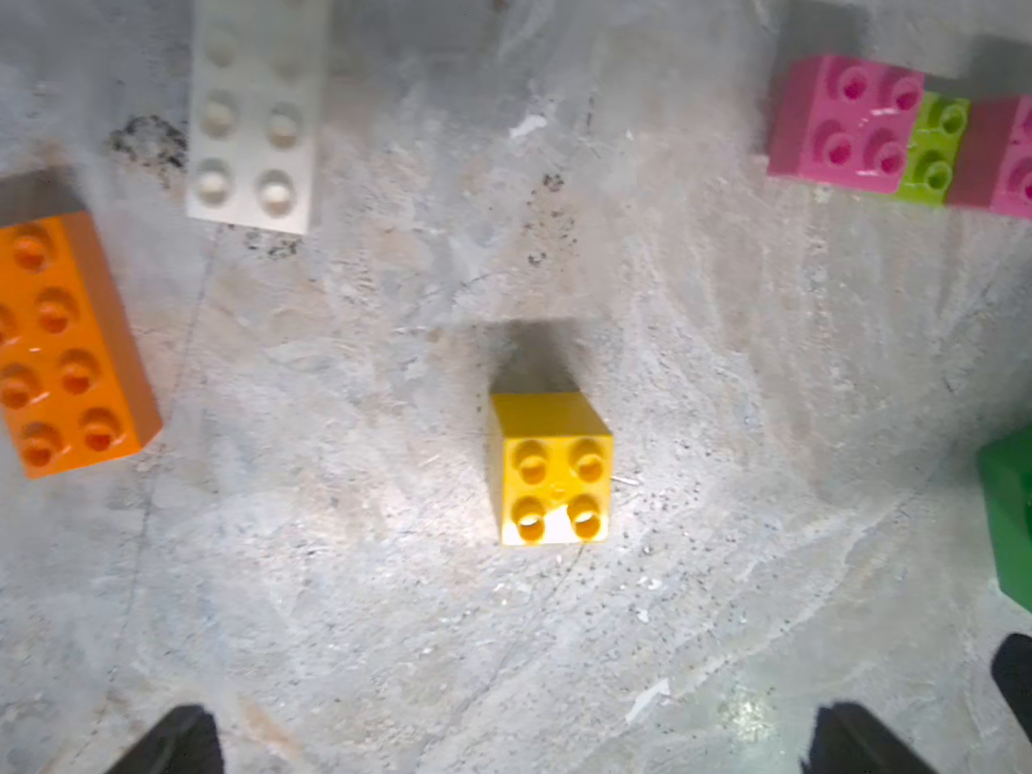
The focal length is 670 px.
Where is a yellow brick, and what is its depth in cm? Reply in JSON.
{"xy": [548, 428], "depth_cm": 19.7}
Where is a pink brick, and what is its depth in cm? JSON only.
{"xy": [847, 104], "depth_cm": 18.8}
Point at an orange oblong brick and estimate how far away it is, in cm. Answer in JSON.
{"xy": [29, 279], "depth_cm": 17.9}
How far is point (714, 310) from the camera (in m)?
0.232
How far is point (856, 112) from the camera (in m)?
0.192
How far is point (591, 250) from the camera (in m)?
0.220
